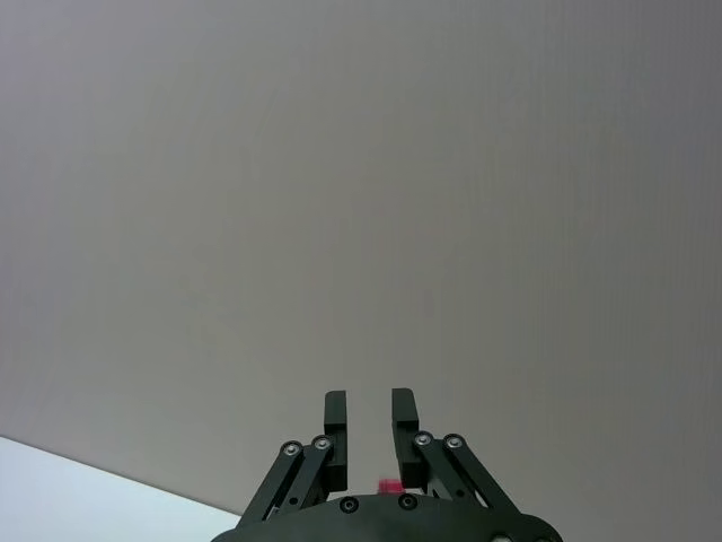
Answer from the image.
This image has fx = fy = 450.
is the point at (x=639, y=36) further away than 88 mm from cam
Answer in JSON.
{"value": true}

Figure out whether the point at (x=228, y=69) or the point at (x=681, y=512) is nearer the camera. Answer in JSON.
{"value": "point at (x=681, y=512)"}

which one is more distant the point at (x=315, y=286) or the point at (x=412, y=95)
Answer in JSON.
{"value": "point at (x=315, y=286)"}

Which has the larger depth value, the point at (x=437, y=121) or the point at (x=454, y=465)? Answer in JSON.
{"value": "point at (x=437, y=121)"}

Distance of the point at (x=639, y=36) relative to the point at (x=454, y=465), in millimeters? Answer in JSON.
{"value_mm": 206}

